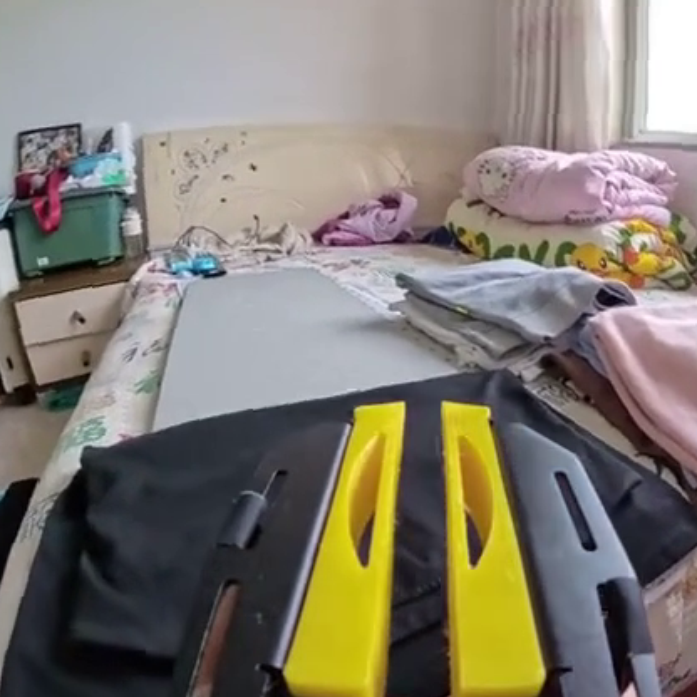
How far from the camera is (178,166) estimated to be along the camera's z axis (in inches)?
92.15

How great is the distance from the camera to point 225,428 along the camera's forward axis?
51.8cm

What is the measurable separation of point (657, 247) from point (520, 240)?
53.9cm

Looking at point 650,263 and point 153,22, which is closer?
point 650,263

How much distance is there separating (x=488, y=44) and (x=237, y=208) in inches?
75.35

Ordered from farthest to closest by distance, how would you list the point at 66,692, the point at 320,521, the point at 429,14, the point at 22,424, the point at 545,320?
the point at 429,14
the point at 22,424
the point at 545,320
the point at 66,692
the point at 320,521

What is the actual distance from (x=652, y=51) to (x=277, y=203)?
2.180 metres

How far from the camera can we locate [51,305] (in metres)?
1.826

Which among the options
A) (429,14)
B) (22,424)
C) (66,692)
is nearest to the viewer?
(66,692)

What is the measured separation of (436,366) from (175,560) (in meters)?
0.560

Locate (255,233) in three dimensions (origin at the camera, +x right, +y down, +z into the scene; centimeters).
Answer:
(-46.5, -56.7, 230.1)

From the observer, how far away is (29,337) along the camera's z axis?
5.964 feet

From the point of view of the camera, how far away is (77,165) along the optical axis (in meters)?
2.021

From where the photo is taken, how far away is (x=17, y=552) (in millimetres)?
425

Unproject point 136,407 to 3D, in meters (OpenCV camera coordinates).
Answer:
(-0.358, 0.092, 0.754)

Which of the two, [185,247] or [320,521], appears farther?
[185,247]

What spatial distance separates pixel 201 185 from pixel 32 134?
1.007 meters

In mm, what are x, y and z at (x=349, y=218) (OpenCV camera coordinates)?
(-6, -711, 2552)

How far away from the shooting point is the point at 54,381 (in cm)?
191.6

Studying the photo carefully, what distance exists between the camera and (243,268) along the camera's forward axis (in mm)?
1989

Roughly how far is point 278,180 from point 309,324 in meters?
1.691

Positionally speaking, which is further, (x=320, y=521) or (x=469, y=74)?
(x=469, y=74)

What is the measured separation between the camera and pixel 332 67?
8.058 ft
